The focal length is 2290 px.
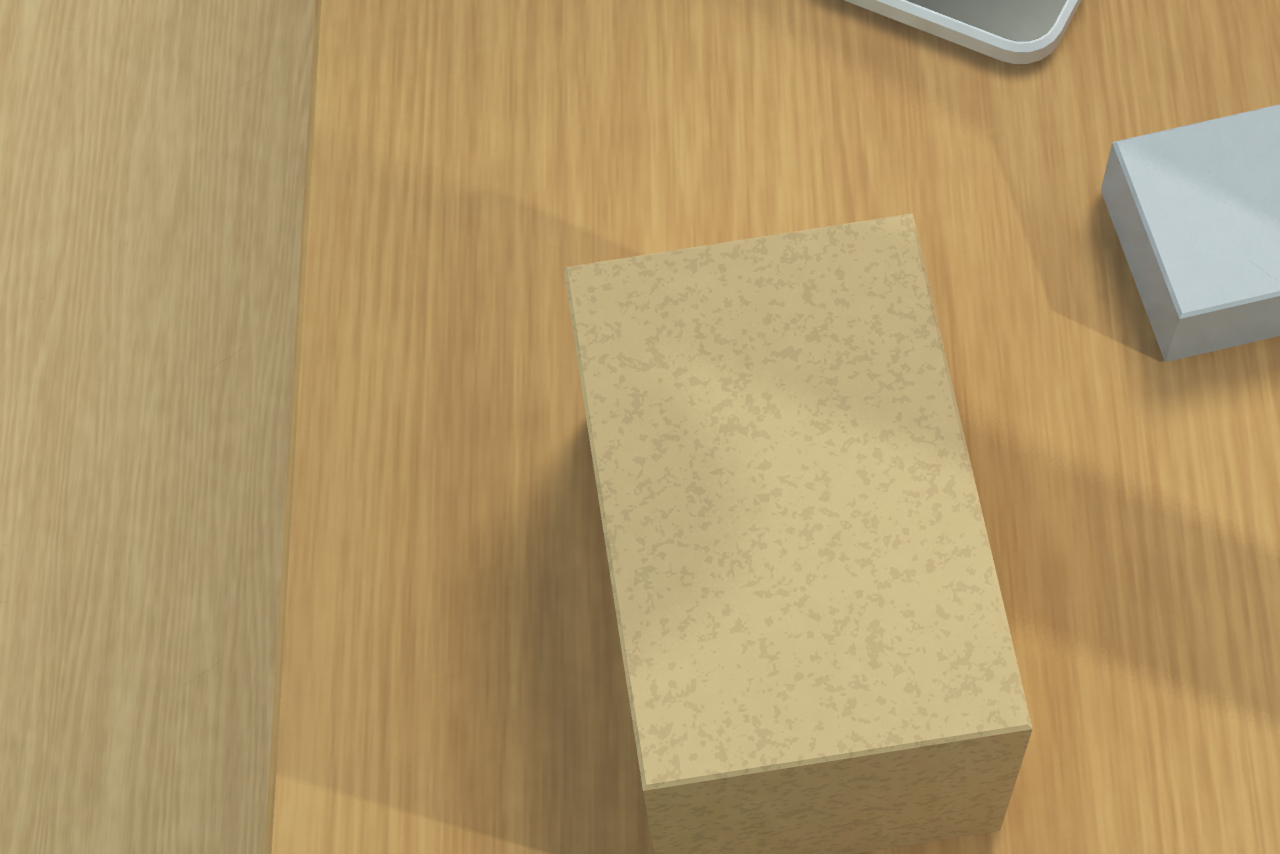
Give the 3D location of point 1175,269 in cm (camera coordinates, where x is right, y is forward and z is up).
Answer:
(11.9, 50.8, 3.5)

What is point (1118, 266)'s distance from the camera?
0.534 meters

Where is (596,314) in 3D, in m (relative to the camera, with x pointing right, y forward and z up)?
(-0.009, 0.458, 0.022)

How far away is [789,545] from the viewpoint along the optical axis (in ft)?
1.423

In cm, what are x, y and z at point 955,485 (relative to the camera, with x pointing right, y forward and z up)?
(6.0, 43.7, -1.1)

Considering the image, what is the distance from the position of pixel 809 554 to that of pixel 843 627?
16 millimetres

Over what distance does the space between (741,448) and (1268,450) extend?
0.139m

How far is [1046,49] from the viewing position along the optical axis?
21.88 inches

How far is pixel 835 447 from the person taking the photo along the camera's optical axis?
0.442 metres

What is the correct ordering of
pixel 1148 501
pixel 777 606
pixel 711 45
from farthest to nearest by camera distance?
pixel 711 45 → pixel 1148 501 → pixel 777 606

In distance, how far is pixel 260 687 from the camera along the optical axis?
1167 millimetres

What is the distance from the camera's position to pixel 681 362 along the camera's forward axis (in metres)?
0.452

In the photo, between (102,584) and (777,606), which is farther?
(102,584)

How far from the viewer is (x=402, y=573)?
510mm

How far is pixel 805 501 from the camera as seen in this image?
17.22 inches

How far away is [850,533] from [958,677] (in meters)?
0.035

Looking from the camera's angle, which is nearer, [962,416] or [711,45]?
[962,416]

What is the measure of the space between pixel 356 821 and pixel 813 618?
0.393ft

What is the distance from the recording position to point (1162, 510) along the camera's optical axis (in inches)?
19.96

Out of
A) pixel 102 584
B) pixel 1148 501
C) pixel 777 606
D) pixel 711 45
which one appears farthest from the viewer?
pixel 102 584

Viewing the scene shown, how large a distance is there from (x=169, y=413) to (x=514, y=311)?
0.736 meters

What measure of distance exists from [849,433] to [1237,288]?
0.115 meters

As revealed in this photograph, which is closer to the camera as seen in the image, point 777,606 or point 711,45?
point 777,606
